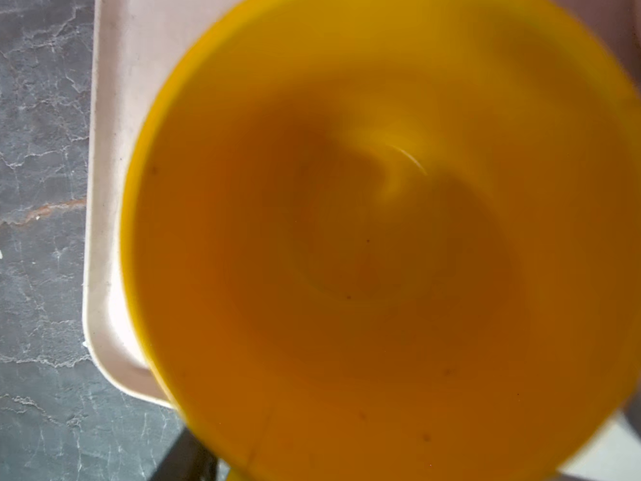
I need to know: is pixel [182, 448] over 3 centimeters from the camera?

yes

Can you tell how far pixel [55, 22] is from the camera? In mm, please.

I'd estimate 161 millimeters.

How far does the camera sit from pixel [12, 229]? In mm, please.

177 millimeters or so.

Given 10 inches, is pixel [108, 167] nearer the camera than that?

yes

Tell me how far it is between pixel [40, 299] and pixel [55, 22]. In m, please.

Roughly 0.149 meters in a straight line.

